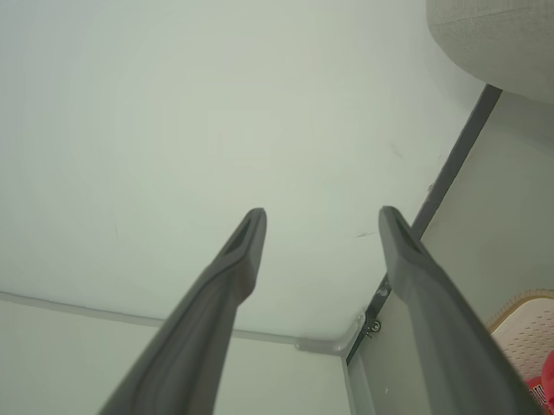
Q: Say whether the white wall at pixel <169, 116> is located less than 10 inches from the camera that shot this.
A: No.
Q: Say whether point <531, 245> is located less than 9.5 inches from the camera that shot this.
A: No.
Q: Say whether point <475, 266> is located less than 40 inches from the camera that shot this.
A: Yes.
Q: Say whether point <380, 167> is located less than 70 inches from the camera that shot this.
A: Yes.
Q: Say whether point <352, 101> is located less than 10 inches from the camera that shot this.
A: No.
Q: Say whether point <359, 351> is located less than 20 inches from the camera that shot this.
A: No.
